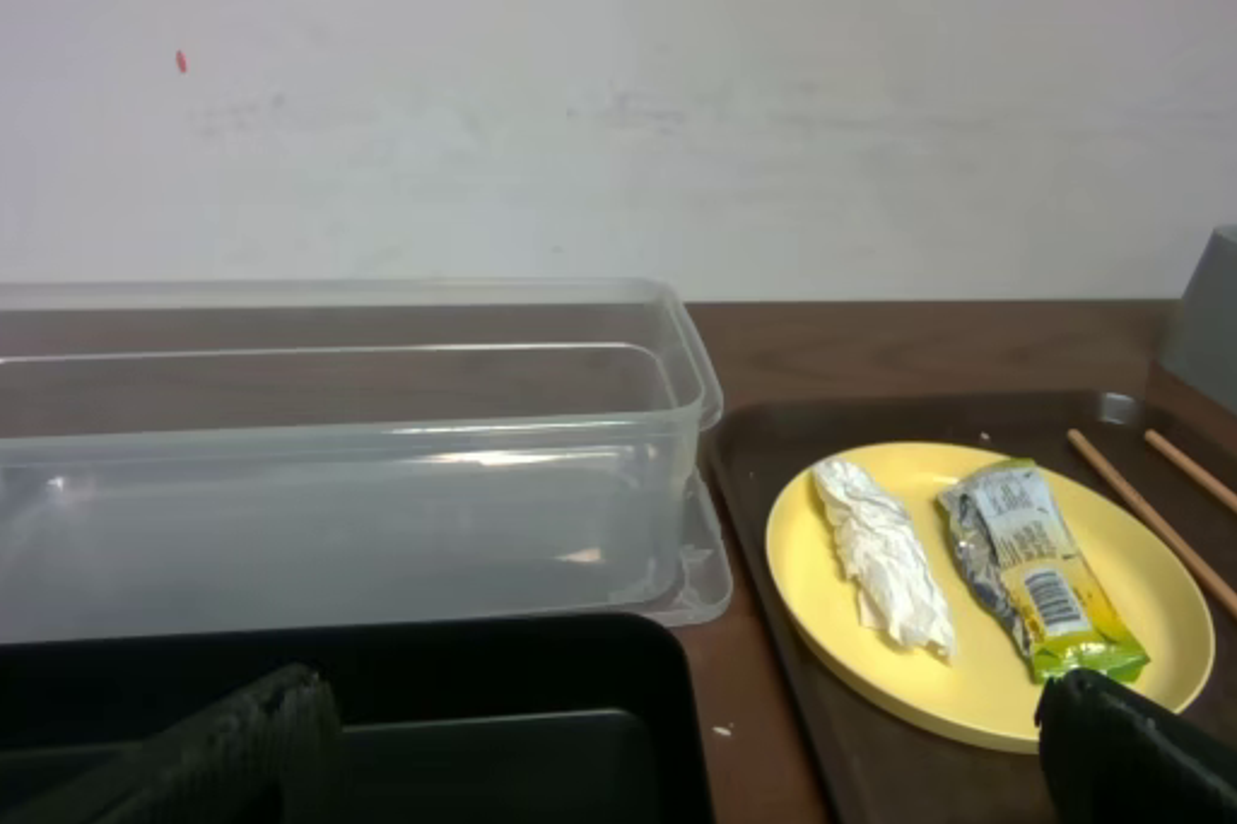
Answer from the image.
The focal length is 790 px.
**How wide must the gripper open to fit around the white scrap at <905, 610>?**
I'd estimate 35 millimetres.

